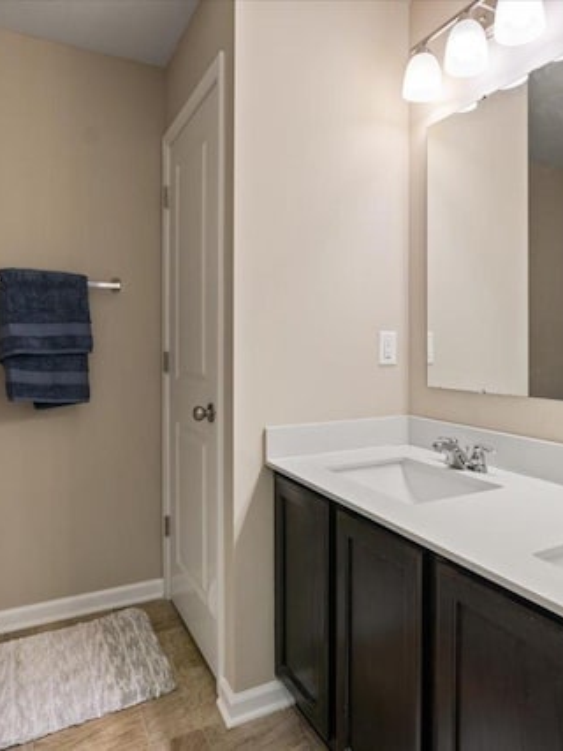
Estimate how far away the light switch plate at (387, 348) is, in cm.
189.9
